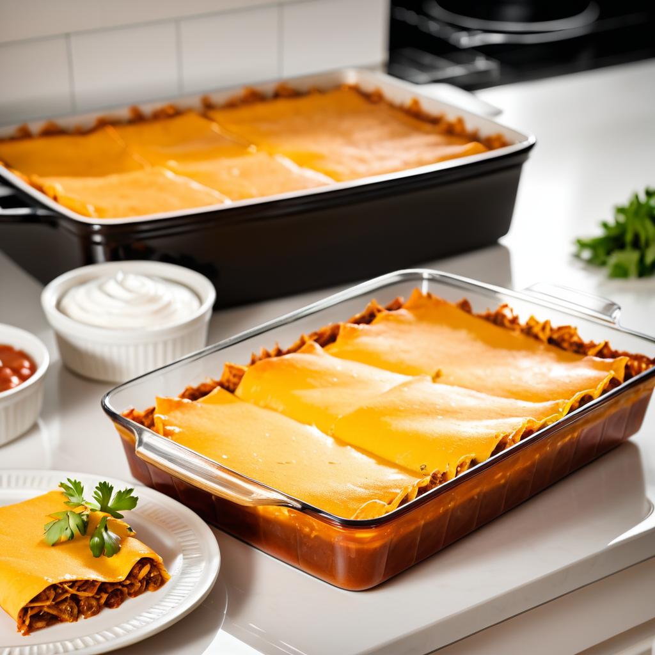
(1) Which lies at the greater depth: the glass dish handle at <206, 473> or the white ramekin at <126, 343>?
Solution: the white ramekin
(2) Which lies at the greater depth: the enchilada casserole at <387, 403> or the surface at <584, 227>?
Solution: the surface at <584, 227>
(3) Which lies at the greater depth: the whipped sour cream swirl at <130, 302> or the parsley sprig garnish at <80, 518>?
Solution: the whipped sour cream swirl
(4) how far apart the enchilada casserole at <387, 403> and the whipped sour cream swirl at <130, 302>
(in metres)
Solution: roughly 0.193m
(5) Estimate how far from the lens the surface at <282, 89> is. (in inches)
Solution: The camera is 52.3in from the surface at <282, 89>.
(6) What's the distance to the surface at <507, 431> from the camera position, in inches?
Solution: It's about 34.3in away.
